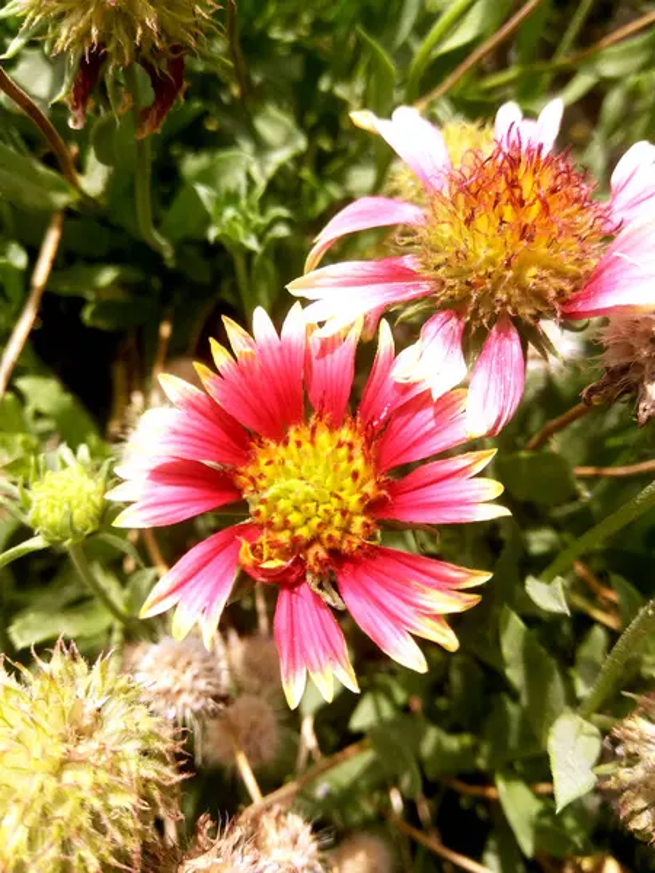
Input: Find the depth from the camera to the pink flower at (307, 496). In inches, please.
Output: 7.3 inches
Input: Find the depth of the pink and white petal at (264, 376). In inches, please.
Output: 7.4 inches
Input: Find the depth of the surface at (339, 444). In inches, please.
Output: 7.5 inches
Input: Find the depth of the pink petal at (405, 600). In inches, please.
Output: 6.9 inches
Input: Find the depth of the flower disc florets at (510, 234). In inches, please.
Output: 7.1 inches
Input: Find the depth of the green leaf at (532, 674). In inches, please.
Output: 7.7 inches
